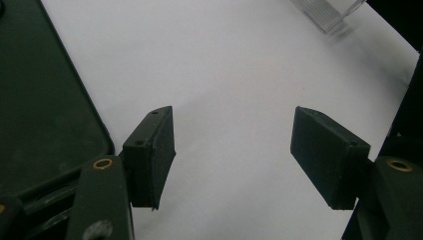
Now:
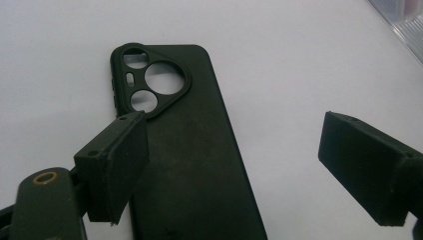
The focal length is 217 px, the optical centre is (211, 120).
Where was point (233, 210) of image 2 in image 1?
[70, 124]
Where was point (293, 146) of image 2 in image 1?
[150, 66]
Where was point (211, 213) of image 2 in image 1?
[39, 131]
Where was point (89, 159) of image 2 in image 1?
on the gripper
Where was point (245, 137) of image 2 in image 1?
[92, 63]
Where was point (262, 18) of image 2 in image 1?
out of view
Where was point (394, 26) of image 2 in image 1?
out of view
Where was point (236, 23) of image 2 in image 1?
out of view
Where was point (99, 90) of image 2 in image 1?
out of view
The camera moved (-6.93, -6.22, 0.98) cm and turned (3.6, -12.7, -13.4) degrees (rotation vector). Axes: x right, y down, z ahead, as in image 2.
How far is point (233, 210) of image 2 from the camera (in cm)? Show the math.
Match in image 1: (70, 124)
Lens distortion: small
Without the rotation = (70, 124) rotated by (-3.6, 12.7, 13.4) degrees = (131, 112)
Shift in x = 131 - 233 = -102 px
Pixels from centre = 131 - 211 = -80 px
Depth = (focal length × move right - pixels from centre × move ahead) / shift = (217 × (-6.93) - (-80) × 0.98) / (-102) = (-1503.81 - (-78.4)) / (-102) = -1425.41 / (-102) = 14.0 cm
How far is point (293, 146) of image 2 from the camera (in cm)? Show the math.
Match in image 1: (150, 66)
Lens distortion: small
Without the rotation = (150, 66) rotated by (-3.6, 12.7, 13.4) degrees = (212, 75)
Shift in x = 212 - 293 = -81 px
Pixels from centre = 212 - 211 = 1 px
Depth = (focal length × move right - pixels from centre × move ahead) / shift = (217 × (-6.93) - 1 × 0.98) / (-81) = (-1503.81 - 0.98) / (-81) = -1504.79 / (-81) = 18.6 cm
